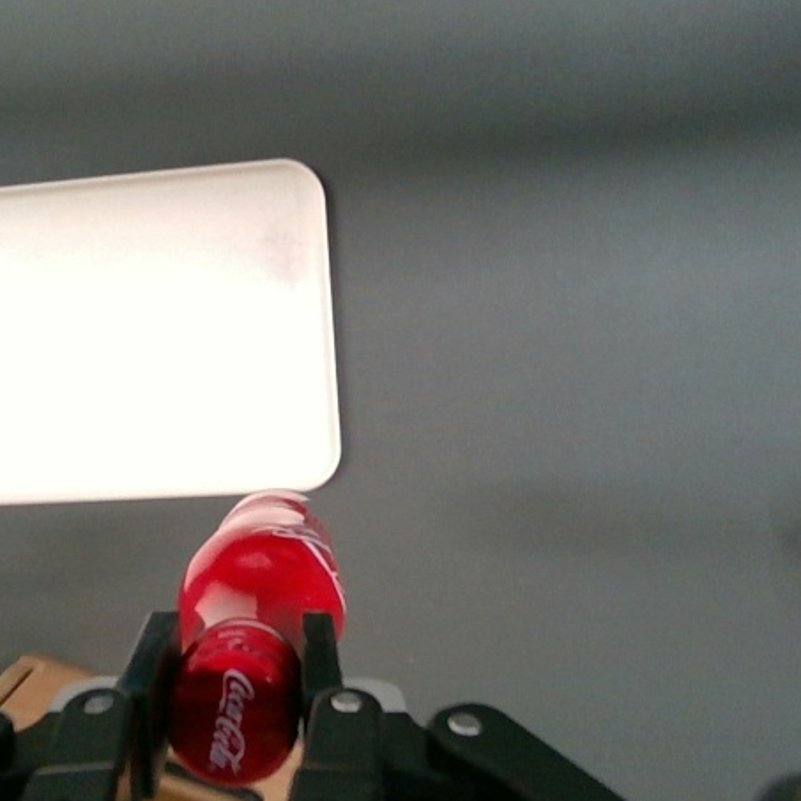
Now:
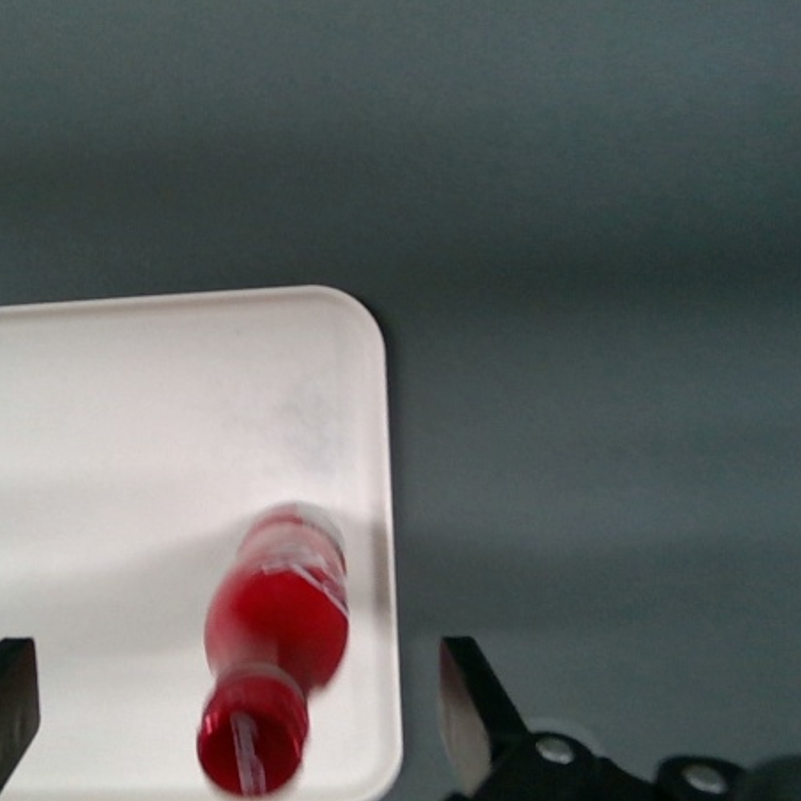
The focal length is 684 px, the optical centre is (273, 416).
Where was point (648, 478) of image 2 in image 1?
[492, 278]
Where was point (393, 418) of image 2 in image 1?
[333, 243]
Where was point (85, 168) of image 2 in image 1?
[138, 88]
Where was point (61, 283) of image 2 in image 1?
[124, 163]
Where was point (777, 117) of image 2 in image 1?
[570, 43]
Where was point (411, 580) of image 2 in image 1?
[346, 347]
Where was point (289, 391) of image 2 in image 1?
[268, 228]
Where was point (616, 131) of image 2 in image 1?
[470, 55]
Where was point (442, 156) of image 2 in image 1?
[362, 74]
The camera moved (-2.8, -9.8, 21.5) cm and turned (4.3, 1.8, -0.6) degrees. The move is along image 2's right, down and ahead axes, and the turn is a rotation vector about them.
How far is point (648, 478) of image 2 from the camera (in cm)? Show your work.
In image 1: (492, 278)
Lens distortion: small
Corrected for the turn = (492, 278) rotated by (-4.3, -1.8, 0.6) degrees = (467, 334)
Shift in x = 467 - 648 = -181 px
Pixels from centre = 467 - 273 = 194 px
Depth = (focal length * move right - pixels from centre * move ahead) / shift = (684 * (-2.8) - 194 * 21.5) / (-181) = (-1915.2 - 4171) / (-181) = -6086.2 / (-181) = 33.6 cm
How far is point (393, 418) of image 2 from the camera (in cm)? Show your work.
In image 1: (333, 243)
Lens distortion: small
Corrected for the turn = (333, 243) rotated by (-4.3, -1.8, 0.6) degrees = (312, 298)
Shift in y = 298 - 418 = -120 px
Pixels from centre = 298 - 416 = -118 px
Depth = (focal length * move down - pixels from centre * move ahead) / shift = (684 * (-9.8) - (-118) * 21.5) / (-120) = (-6703.2 - (-2537)) / (-120) = -4166.2 / (-120) = 34.7 cm
